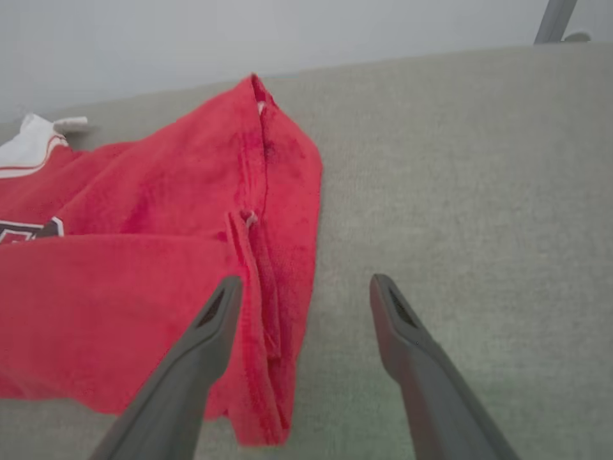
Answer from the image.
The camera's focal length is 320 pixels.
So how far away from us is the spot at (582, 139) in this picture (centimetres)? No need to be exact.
22
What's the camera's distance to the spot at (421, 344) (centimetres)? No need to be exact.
8
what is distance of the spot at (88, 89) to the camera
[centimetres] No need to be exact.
51
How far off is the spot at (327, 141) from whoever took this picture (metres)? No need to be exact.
0.25
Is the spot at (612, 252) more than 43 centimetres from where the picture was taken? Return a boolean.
false
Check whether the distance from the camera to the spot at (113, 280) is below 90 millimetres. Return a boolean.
false
